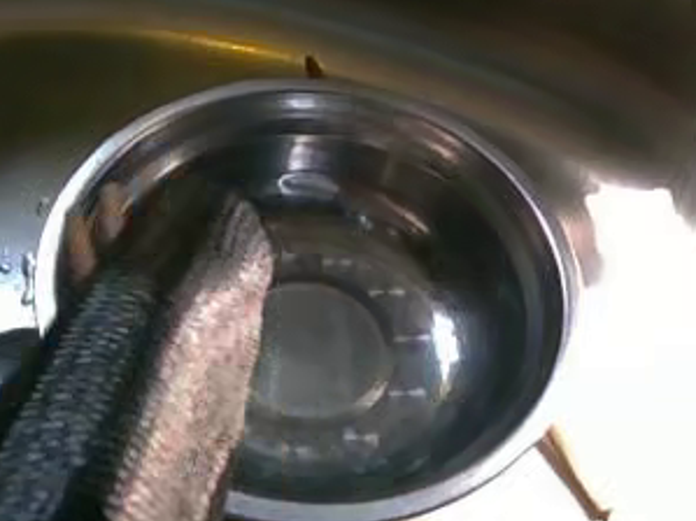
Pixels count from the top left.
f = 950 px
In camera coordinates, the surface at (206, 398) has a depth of 7.7 cm.
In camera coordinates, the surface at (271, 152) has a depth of 32.3 cm.
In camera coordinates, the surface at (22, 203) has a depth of 33.1 cm.
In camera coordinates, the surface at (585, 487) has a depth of 29.7 cm.
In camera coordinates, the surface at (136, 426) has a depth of 6.5 cm.
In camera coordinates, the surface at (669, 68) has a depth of 35.8 cm.
